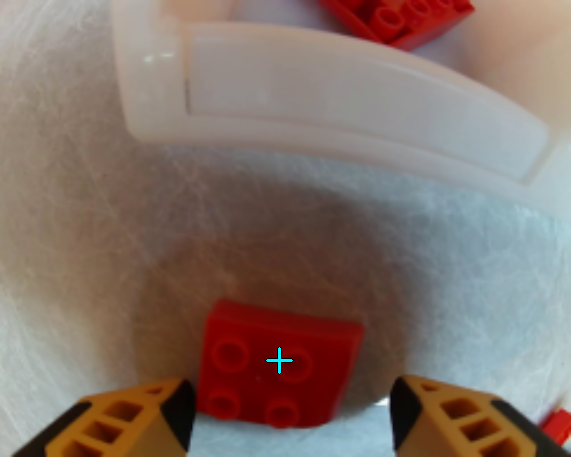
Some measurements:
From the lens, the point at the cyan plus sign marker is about 7.0 cm away.
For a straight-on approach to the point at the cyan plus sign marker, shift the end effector 0.3 cm right and 2.4 cm up.
